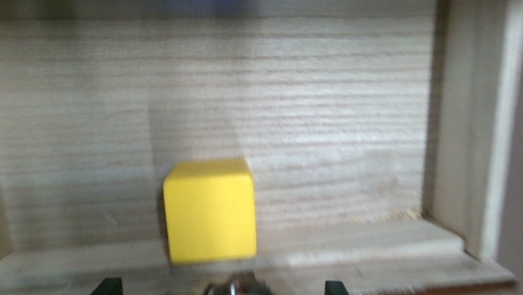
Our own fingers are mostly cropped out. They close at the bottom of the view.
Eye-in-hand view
Q: which way to nudge the arm for the box at (362,93), left or right
Answer in a sentence.
A: Aligning the TCP with the box at (362,93) requires a shift to the right.
Q: which way to nudge the arm for the yellow block at (208,194), left or right
Answer in a sentence.
A: Aligning the TCP with the yellow block at (208,194) requires a shift to the left.
Q: Moving forward 12 mm along where it's aimed, does the hand stay short of the yellow block at (208,194)? Answer yes or no.
A: Yes
Q: how far till the fingertips are even with the box at (362,93)
A rough figure will do. Answer in a sentence.
A: Only counting the approach direction, the box at (362,93) is forward of the fingertip plane by 80 mm.
